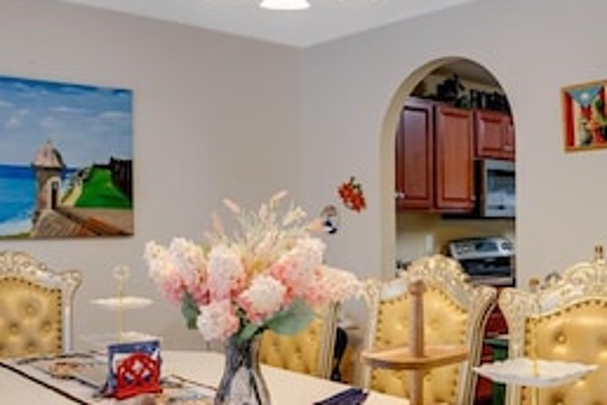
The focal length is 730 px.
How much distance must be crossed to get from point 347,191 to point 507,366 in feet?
9.75

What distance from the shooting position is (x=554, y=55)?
10.5 ft

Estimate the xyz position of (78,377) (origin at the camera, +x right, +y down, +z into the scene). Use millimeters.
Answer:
(-698, 552, 2311)

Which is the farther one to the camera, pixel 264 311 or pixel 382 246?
pixel 382 246

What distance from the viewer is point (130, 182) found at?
12.7 ft

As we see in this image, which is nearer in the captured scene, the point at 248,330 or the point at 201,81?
the point at 248,330

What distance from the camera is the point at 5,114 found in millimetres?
3492

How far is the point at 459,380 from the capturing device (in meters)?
2.10

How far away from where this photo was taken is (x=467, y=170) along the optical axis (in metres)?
4.93

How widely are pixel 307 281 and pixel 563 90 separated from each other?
80.3 inches

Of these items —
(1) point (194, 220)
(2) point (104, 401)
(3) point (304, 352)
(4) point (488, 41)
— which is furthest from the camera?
(1) point (194, 220)

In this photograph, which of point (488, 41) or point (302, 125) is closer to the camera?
point (488, 41)

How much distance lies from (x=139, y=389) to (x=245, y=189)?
2.30m

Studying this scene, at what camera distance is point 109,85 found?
12.5 ft

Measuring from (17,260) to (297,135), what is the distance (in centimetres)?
202

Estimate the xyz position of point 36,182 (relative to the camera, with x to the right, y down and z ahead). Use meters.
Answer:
(-1.26, -0.09, 3.56)

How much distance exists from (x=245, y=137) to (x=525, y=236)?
1798 mm

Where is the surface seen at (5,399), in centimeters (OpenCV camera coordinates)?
(-84, 56, 210)

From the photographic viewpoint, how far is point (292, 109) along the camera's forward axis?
4.57 m

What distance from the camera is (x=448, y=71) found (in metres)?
4.96

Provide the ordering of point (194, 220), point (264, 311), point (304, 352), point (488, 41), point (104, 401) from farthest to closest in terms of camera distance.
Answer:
point (194, 220), point (488, 41), point (304, 352), point (104, 401), point (264, 311)

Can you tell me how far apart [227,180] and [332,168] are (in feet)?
2.05

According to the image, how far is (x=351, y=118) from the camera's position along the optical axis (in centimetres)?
421
